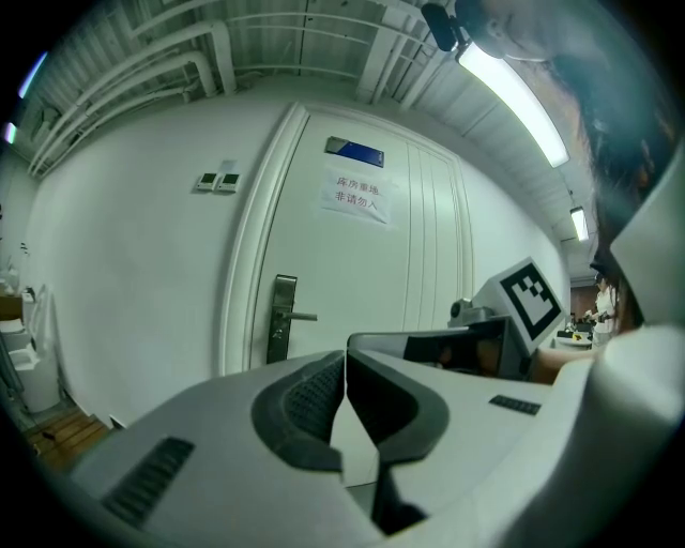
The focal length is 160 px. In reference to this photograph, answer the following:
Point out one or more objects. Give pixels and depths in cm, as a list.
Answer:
- lock plate (282,318): 50.5 cm

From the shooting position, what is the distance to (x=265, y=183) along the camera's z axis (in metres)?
0.540

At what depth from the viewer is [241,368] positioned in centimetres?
45.1

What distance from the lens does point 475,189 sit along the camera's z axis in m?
0.867

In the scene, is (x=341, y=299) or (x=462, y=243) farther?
(x=462, y=243)

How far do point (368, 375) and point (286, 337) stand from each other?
1.627 feet

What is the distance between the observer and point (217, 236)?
19.32 inches

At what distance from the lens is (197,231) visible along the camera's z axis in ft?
1.553

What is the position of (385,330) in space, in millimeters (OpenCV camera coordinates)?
(157, 216, 589)

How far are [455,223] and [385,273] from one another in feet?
1.742

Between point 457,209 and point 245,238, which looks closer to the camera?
point 245,238

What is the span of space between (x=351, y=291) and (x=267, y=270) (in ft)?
1.003

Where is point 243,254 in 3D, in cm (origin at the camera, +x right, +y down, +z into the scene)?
(-34.4, -6.6, 49.4)

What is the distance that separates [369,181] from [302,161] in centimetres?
30.8

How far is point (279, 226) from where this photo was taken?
1.799 feet

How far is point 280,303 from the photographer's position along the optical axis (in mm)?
511

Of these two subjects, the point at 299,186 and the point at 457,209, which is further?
the point at 457,209

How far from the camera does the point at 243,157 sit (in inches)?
21.31
